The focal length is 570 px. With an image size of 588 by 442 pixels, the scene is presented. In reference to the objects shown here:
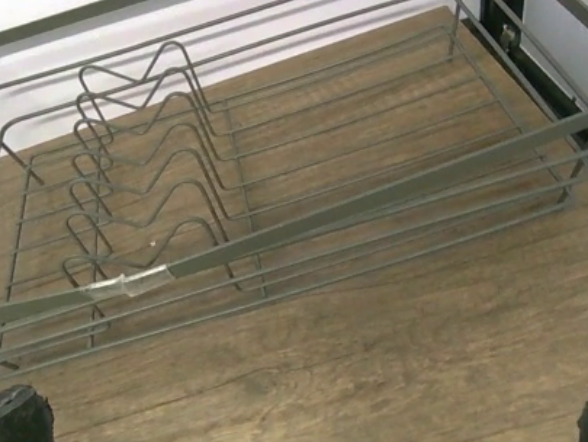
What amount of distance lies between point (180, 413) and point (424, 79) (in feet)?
1.037

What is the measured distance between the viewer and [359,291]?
0.349 m

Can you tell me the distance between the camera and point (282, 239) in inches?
10.15

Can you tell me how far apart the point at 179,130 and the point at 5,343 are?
0.707ft

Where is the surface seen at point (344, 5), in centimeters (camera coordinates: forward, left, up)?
(49.8, -4.5, 19.1)

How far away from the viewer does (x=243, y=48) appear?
0.473 metres

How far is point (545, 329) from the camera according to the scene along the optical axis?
1.010 feet

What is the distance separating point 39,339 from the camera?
370 mm

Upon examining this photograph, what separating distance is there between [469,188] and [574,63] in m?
0.182

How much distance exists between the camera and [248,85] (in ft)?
1.668

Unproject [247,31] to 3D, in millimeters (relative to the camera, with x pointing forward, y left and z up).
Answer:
(493, 40, 165)

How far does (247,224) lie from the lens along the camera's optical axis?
15.94 inches

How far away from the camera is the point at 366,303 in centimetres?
34.3

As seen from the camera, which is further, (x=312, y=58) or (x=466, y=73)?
(x=312, y=58)

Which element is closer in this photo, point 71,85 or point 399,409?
point 399,409

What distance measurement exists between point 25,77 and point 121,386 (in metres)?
0.261

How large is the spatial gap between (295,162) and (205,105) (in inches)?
4.63

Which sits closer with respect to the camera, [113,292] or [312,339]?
[113,292]

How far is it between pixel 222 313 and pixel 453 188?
0.576ft

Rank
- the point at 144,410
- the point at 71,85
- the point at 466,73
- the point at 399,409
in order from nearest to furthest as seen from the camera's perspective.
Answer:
the point at 399,409
the point at 144,410
the point at 466,73
the point at 71,85

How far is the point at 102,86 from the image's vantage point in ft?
1.628

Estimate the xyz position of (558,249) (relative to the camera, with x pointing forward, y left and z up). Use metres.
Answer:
(0.338, -0.160, -0.017)

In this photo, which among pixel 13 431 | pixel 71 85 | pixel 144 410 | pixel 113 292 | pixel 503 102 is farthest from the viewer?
pixel 71 85
